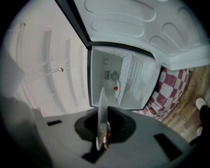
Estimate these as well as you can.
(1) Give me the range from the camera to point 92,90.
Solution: Approx. 28.7 centimeters
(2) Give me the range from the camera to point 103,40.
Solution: Approx. 13.1 centimeters
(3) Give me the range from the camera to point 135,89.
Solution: Approx. 46.6 centimeters
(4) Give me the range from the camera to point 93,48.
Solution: Approx. 19.9 centimeters
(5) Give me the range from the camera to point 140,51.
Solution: Approx. 15.3 centimeters
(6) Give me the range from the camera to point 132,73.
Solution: Approx. 42.3 centimeters
